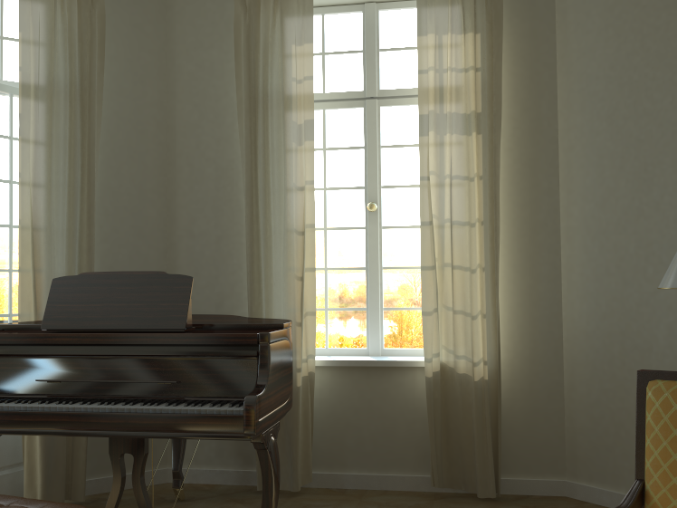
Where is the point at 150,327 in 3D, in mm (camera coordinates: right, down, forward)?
(-862, 336, 3664)

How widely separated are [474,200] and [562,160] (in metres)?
0.65

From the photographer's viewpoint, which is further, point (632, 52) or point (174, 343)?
point (632, 52)

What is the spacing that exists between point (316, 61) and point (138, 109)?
4.37 feet

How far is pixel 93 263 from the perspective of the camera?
16.8 feet

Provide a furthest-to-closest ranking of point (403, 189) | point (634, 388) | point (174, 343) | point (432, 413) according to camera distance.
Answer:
1. point (403, 189)
2. point (432, 413)
3. point (634, 388)
4. point (174, 343)

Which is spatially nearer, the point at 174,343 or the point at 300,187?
the point at 174,343

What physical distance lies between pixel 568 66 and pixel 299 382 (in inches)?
105

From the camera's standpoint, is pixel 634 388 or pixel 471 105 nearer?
pixel 634 388

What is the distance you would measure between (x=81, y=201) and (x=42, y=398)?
182cm

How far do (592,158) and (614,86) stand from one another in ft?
1.47

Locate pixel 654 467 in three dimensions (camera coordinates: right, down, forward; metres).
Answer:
(0.93, 0.63, 2.38)

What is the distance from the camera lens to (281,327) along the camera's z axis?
12.4ft

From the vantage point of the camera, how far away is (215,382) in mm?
3543

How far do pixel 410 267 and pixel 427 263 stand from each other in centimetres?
51

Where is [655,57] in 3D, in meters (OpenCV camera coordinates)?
(1.84, -1.14, 4.71)

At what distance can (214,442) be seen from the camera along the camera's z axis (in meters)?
5.55

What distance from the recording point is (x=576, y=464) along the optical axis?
16.8 feet

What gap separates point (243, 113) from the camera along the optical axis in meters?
5.39

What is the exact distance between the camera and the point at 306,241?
17.5ft

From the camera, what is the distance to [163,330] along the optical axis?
144 inches

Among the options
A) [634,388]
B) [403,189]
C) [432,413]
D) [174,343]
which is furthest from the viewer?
[403,189]

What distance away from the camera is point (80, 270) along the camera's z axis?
16.8 feet
